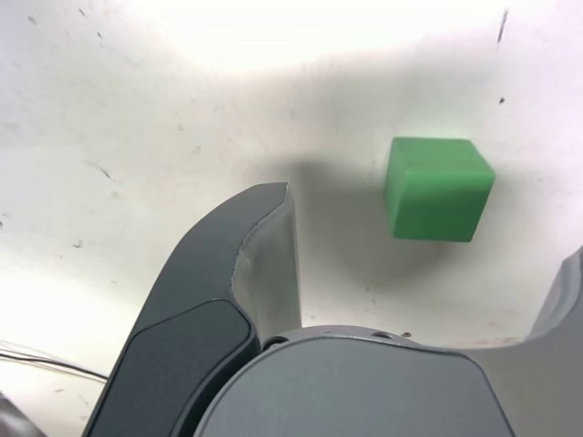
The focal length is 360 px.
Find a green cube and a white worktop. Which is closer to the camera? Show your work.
Green cube: pixel (437, 188), depth ≈ 16.1 cm
White worktop: pixel (164, 109), depth ≈ 19.5 cm
Compare the depths: 16.1 < 19.5
Closer: green cube
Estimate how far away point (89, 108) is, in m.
0.20
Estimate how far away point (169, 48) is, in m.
0.18
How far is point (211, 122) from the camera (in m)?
0.20
